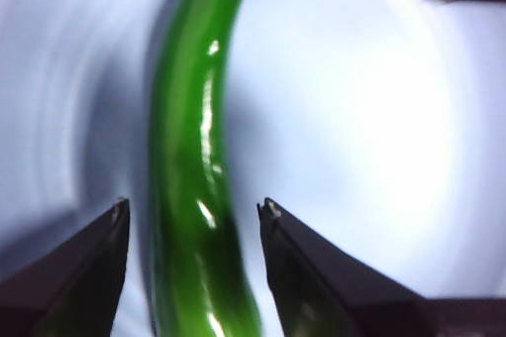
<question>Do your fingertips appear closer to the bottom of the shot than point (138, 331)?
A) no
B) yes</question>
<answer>A</answer>
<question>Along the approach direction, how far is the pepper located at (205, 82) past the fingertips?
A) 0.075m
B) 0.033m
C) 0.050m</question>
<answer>C</answer>
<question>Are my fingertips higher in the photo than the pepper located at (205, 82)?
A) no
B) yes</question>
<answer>A</answer>
